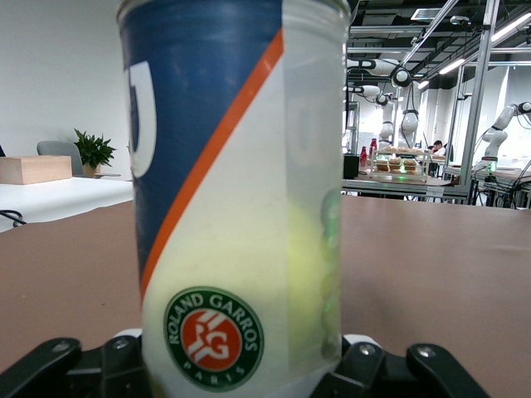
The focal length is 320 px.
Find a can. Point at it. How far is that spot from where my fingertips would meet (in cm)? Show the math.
Where the fingertips would meet: at (247, 324), depth ≈ 16.4 cm
Can: at (236, 80), depth ≈ 7.9 cm
Ahead = object depth − fingertip depth = 7.9 − 16.4 = -8.5 cm
Right of the fingertips ≈ 0.3 cm
Down from the fingertips ≈ -9.2 cm
Total distance = √(ahead² + right² + down²) = √((-8.5)² + 0.3² + (-9.2)²) = 12.5 cm
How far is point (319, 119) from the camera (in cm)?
8.8
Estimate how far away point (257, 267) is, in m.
0.087
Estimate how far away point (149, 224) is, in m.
0.091
